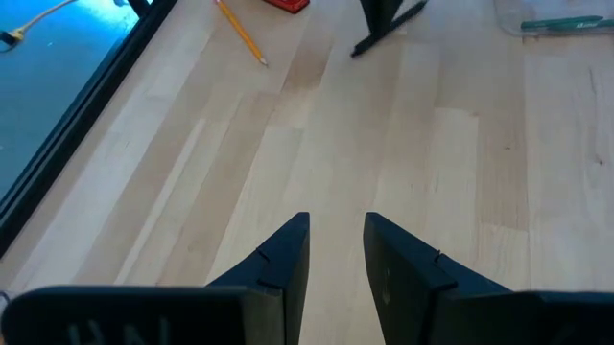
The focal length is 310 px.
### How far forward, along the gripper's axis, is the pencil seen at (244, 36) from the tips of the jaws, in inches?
15.6 in ahead.

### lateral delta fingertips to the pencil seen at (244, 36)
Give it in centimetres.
My estimate is 10.7 cm to the left.

